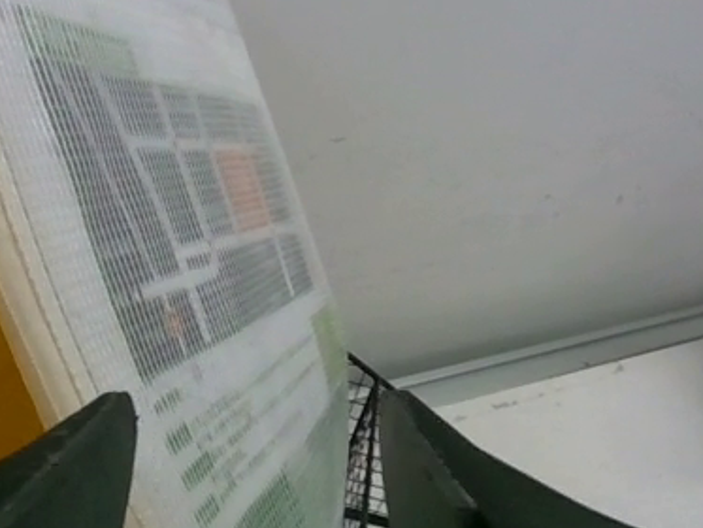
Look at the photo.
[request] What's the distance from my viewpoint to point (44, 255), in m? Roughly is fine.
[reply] 0.17 metres
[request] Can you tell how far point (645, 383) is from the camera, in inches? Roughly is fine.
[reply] 28 inches
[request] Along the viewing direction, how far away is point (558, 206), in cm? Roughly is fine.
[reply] 66 centimetres
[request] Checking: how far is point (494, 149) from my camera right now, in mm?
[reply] 570 millimetres
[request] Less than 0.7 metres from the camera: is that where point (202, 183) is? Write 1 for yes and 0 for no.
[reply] 1
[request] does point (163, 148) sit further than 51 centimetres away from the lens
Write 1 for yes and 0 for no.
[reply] 0
